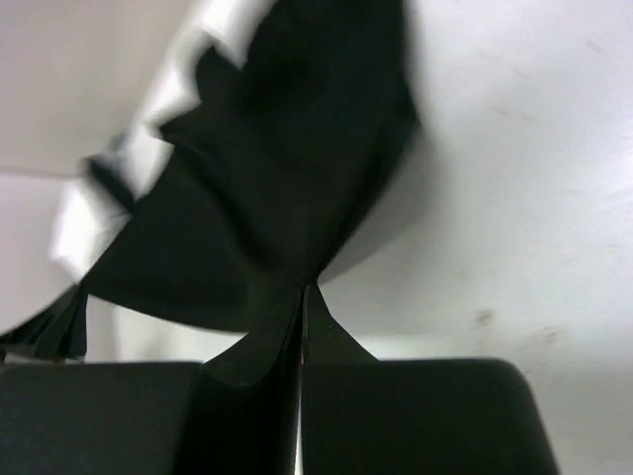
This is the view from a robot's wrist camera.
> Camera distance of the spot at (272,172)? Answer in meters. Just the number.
0.327
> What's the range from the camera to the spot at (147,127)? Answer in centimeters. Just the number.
63.2
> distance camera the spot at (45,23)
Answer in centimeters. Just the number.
49.8
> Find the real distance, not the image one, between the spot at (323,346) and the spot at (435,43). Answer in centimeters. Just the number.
21.9
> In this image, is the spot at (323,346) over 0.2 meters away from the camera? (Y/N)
N.
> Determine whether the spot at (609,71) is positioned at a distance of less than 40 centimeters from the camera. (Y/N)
Y.
